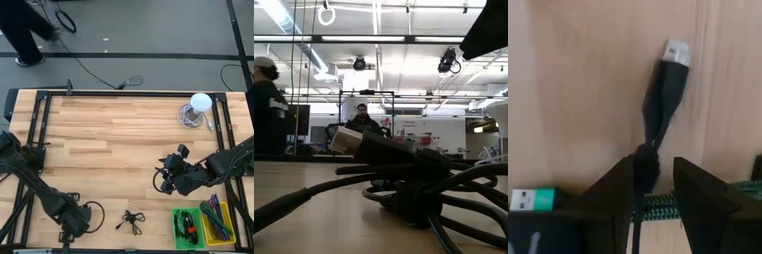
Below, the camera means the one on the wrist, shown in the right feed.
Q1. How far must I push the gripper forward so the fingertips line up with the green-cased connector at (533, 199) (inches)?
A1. 0.5 inches

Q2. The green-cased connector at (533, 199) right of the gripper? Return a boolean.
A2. False

